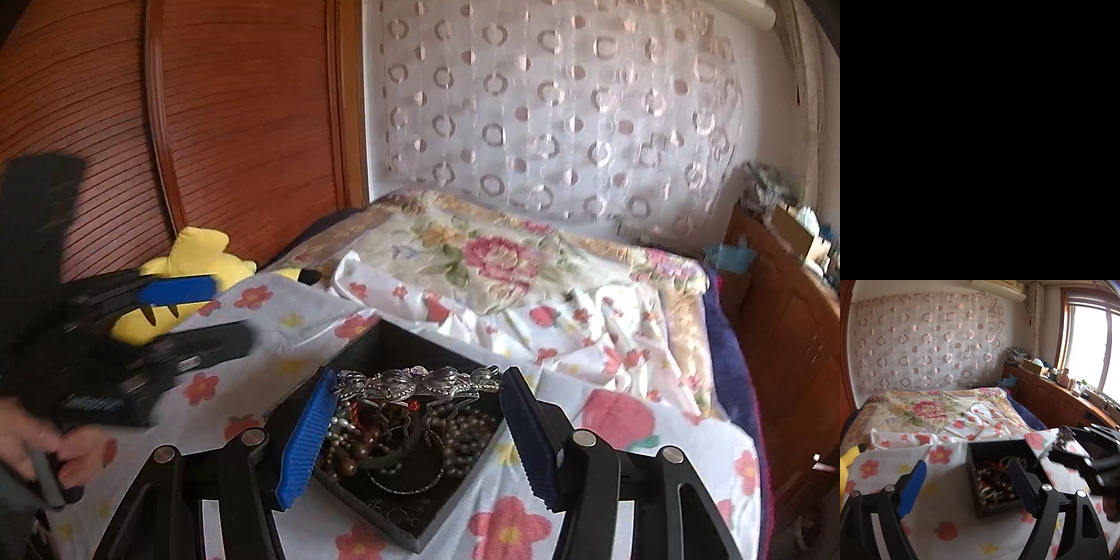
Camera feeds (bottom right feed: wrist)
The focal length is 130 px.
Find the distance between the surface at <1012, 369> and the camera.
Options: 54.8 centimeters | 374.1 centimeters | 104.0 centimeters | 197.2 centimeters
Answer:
197.2 centimeters
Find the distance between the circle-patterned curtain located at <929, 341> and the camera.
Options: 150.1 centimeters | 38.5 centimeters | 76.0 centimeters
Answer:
150.1 centimeters
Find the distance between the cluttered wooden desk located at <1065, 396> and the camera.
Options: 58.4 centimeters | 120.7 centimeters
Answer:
120.7 centimeters
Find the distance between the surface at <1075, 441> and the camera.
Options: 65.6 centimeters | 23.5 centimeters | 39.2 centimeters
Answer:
39.2 centimeters
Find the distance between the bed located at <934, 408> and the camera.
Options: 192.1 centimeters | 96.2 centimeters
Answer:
96.2 centimeters
